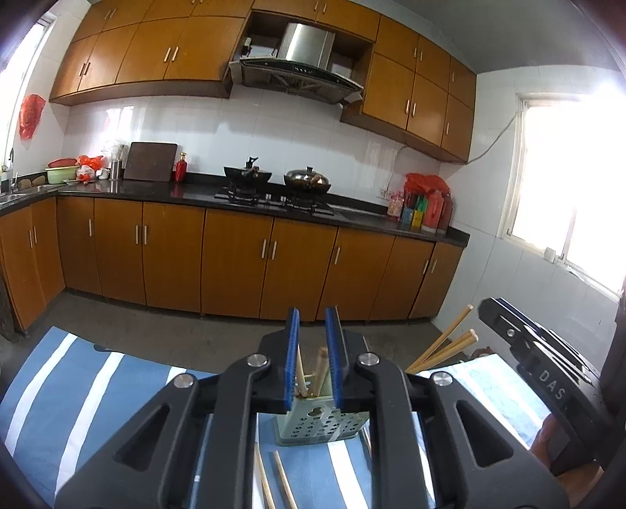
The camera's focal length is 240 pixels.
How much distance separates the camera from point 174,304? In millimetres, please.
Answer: Around 1336 millimetres.
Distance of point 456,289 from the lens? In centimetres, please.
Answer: 180 centimetres from the camera.
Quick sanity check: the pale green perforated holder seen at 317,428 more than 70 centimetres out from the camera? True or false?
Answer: False
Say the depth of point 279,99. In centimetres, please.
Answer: Close to 156 centimetres.
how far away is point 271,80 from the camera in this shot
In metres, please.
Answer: Its depth is about 1.32 metres.
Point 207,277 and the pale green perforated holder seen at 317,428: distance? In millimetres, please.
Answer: I'd say 1240 millimetres.
